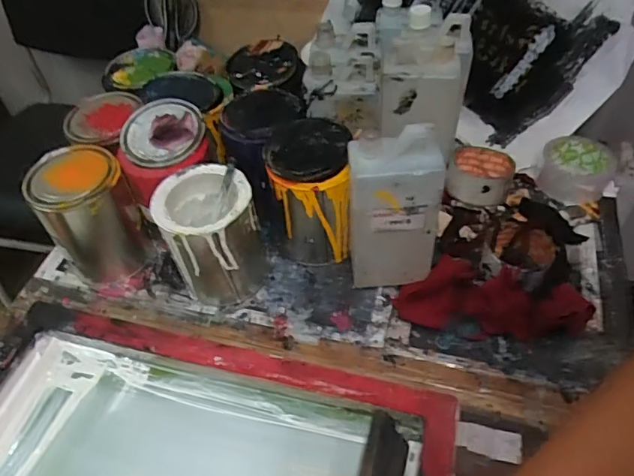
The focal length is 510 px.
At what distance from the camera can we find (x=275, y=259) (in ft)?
2.228

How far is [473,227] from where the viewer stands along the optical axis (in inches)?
26.49

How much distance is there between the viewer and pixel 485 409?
1.733 feet

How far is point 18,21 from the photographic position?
972 millimetres

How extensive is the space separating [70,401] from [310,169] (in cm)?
36.7

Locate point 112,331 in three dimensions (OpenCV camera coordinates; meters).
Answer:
(-0.231, 0.105, 0.574)

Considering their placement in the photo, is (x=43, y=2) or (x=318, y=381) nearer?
(x=318, y=381)

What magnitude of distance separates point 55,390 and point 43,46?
29.50 inches

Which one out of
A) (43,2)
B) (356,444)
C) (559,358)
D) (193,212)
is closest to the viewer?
(356,444)

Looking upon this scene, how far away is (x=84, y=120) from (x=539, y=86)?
2.105ft

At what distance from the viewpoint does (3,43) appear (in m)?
1.028

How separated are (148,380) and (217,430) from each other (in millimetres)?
103

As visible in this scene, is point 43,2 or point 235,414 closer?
point 235,414

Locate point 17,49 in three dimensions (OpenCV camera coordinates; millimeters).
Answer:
(-596, -376, 1016)

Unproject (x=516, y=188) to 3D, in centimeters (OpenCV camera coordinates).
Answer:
(28.2, -7.1, 72.1)

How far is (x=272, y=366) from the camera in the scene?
539mm

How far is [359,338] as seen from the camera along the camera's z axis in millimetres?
596

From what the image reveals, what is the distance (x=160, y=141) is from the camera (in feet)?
1.983

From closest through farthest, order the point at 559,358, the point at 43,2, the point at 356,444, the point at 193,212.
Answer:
1. the point at 356,444
2. the point at 559,358
3. the point at 193,212
4. the point at 43,2

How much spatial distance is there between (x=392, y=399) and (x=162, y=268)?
346 mm

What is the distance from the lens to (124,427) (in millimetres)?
533

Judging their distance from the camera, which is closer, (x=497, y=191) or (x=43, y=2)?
(x=497, y=191)

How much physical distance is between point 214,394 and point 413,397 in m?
0.212
